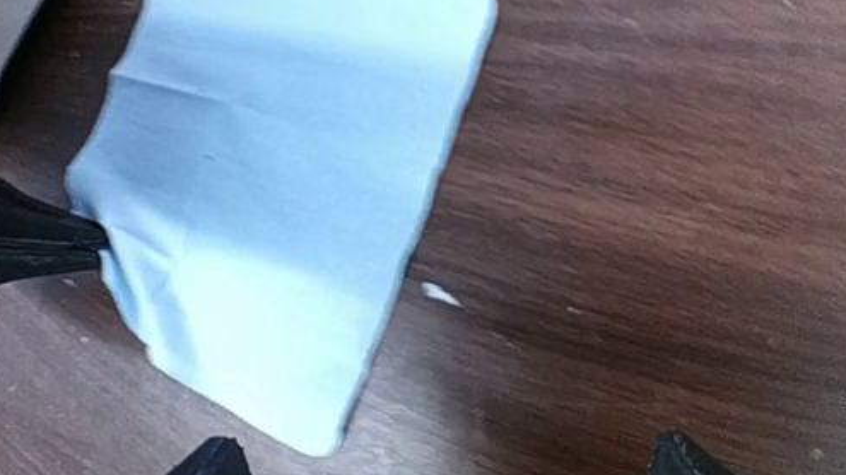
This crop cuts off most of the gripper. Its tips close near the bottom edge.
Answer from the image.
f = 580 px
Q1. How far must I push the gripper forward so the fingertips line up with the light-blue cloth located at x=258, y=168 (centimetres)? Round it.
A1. Still 9 cm.

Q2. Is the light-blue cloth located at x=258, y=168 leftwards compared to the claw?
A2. Yes

